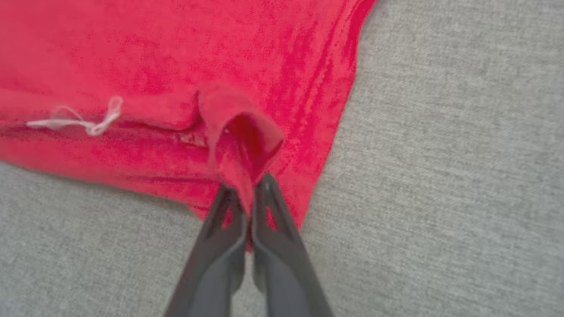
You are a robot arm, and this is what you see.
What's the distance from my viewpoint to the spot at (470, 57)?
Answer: 146 millimeters.
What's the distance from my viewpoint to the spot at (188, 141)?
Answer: 146 millimeters.
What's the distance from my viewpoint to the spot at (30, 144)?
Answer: 163 millimeters.
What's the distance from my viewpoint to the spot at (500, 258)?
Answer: 126 millimeters.
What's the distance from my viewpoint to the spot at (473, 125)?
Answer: 138 millimeters.
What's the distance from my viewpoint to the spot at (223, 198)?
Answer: 94 millimeters.
